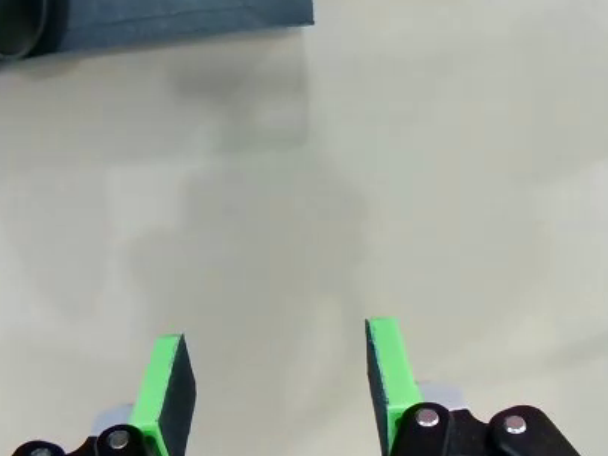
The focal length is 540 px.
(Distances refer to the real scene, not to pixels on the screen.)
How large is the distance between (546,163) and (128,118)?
0.288 meters

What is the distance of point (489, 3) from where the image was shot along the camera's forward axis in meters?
0.340

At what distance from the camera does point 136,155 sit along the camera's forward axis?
322 mm

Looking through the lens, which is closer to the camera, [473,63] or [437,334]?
[473,63]

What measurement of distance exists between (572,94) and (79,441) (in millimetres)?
438

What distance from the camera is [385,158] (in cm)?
34.6

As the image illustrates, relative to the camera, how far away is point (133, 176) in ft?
1.064

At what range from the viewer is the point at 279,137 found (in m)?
0.334

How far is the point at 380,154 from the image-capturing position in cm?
34.5

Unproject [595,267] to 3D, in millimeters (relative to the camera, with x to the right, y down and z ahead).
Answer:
(230, 33, 384)

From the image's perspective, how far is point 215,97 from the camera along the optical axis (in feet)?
1.064

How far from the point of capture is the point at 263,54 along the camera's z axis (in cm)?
32.4

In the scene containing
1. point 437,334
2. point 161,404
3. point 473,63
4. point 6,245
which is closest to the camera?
point 161,404

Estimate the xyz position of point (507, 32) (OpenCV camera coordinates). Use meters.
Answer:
(0.144, -0.135, 0.345)

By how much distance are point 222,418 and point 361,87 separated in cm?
24.1

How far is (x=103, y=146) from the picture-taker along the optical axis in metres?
0.319

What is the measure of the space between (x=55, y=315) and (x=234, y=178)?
15.0 centimetres

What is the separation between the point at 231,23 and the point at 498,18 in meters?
0.195

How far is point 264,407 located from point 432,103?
235 millimetres

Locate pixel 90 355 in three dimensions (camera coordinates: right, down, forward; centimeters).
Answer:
(-14.2, 8.7, 33.7)

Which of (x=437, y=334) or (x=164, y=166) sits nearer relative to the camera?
(x=164, y=166)

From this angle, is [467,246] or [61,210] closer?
[61,210]

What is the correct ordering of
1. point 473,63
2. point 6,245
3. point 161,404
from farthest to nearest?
point 473,63
point 6,245
point 161,404
